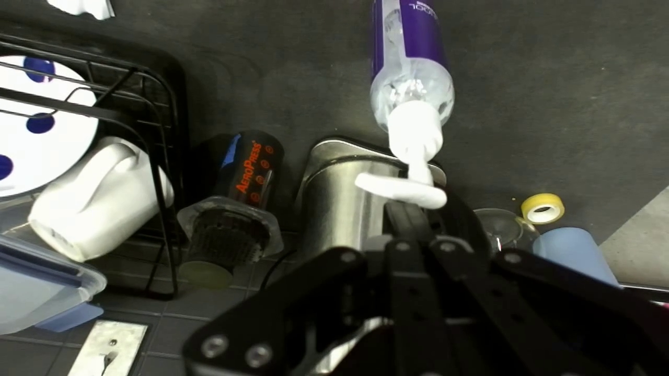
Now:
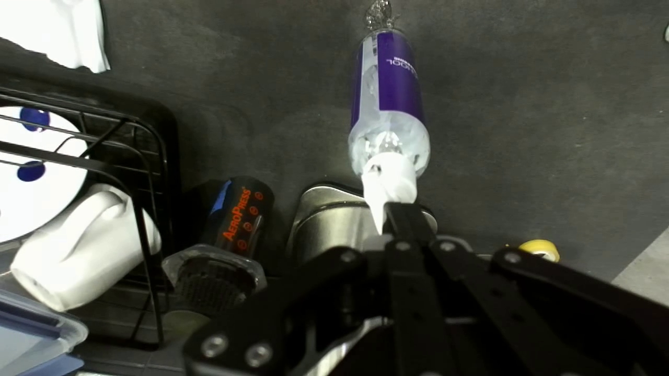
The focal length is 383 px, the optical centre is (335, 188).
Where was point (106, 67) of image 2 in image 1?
[111, 13]
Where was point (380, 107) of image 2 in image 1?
[406, 54]
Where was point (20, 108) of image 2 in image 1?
[23, 57]
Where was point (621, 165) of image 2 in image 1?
[634, 118]
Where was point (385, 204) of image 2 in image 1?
moved
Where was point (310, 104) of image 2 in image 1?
[322, 54]
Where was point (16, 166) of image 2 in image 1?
[25, 117]
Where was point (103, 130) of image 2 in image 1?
[110, 81]
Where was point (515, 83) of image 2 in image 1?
[535, 31]
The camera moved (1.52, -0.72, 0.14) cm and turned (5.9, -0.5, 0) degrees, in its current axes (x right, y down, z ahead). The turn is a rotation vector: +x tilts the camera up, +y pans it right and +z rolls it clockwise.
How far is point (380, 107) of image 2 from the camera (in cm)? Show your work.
Match in image 1: (406, 54)
Lens distortion: small
With the camera's turn undone = (406, 54) rotated by (-5.9, 0.5, 0) degrees = (407, 97)
Disparity in x = 407 − 380 = 27 px
Pixels from centre = 407 − 335 = 72 px
Depth = (focal length × move right − pixels from centre × move ahead) ÷ disparity = (383 × 1.52 − 72 × 0.14) ÷ 27 = (582.16 − 10.08) ÷ 27 = 572.08 ÷ 27 = 21.2 cm
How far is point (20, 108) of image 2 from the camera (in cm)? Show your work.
Match in image 1: (23, 57)
Lens distortion: small
With the camera's turn undone = (23, 57) rotated by (-5.9, 0.5, 0) degrees = (37, 100)
Disparity in x = 37 − 20 = 17 px
Pixels from centre = 37 − 335 = -298 px
Depth = (focal length × move right − pixels from centre × move ahead) ÷ disparity = (383 × 1.52 − (-298) × 0.14) ÷ 17 = (582.16 − (-41.72)) ÷ 17 = 623.88 ÷ 17 = 36.7 cm
